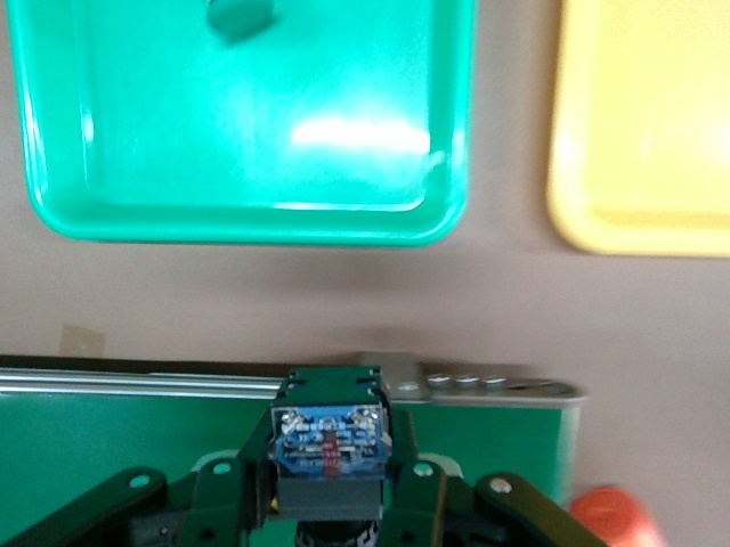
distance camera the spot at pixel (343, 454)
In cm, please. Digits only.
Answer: 13.1
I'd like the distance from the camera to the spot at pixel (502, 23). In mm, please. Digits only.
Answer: 256
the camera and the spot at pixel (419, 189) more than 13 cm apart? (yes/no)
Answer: Yes
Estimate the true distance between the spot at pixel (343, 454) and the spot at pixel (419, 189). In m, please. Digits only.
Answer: 0.181
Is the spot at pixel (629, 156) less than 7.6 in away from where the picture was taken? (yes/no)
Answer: No
